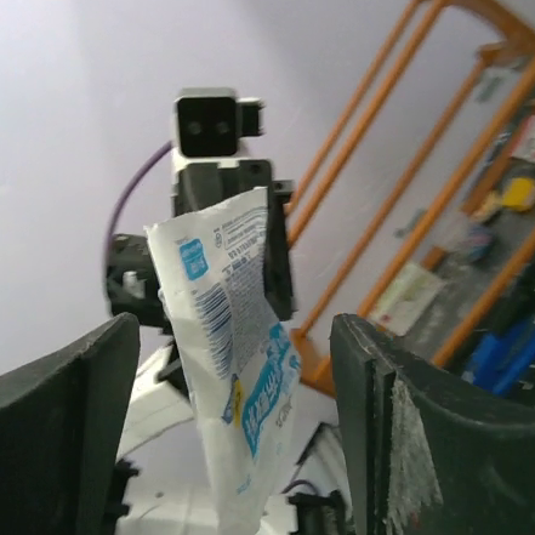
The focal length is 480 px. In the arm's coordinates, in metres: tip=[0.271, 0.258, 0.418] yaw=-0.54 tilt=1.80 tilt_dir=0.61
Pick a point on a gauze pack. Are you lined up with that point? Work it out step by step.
Gauze pack: at (239, 357)
Spot straight below the gripper: (234, 321)
Error right in the picture ≈ -0.022 m
Error up in the picture ≈ 0.019 m, ignoring height (the point only appears below the landing spot because of the viewpoint)
Picture right, in the arm's axes = (cos(yaw), sin(yaw)) = (cos(-0.54), sin(-0.54)) = (0.858, -0.514)
Picture up, in the arm's axes = (-sin(yaw), cos(yaw)) = (0.514, 0.858)
Move = error right × picture right + error up × picture up = -0.022 × (0.858, -0.514) + 0.019 × (0.514, 0.858) = (-0.009, 0.028) m
Goal = tip + move = (0.271, 0.258) + (-0.009, 0.028) = (0.262, 0.286) m
Distance to move = √((-0.009)² + 0.028²) = 0.029 m
Lined up (within 0.02 m)? 0.029 ≥ 0.02, so no
